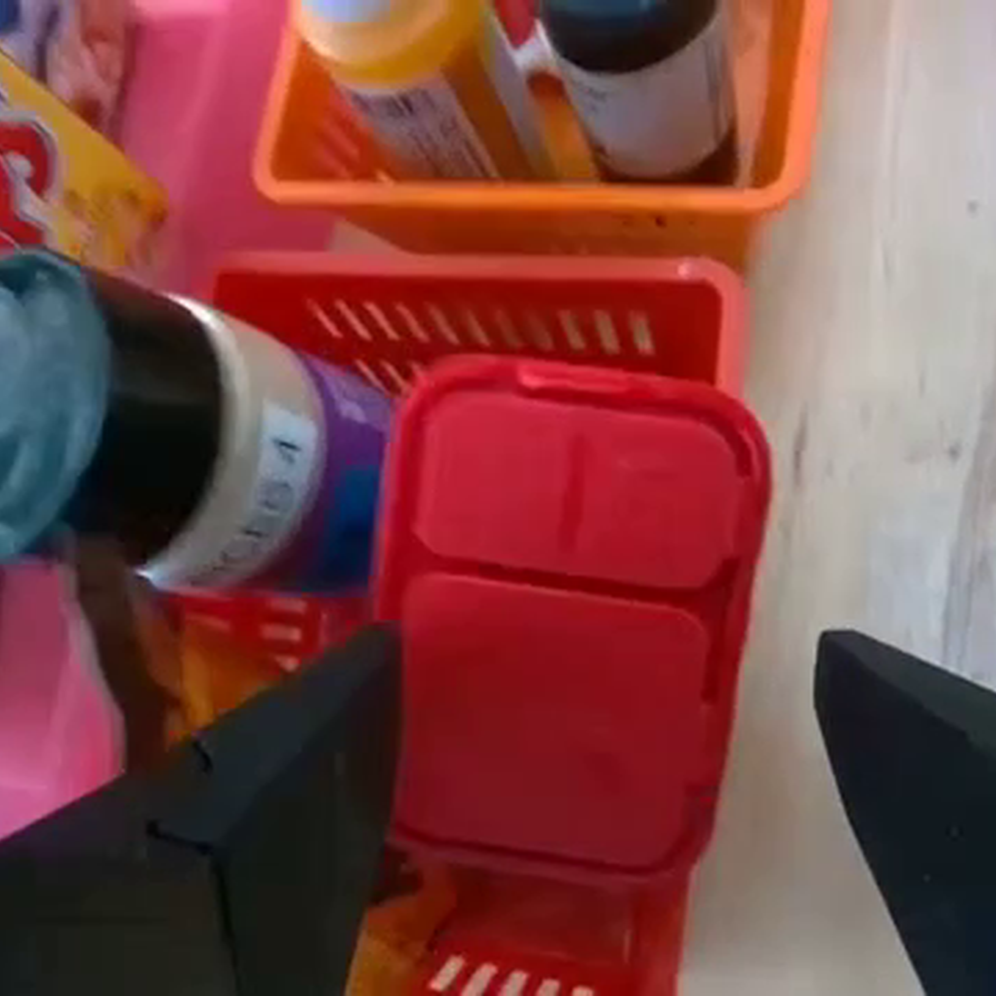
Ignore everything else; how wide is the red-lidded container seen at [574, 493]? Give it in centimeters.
4.6
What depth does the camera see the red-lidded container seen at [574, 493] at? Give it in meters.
0.111
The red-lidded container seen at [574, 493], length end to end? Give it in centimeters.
6.6
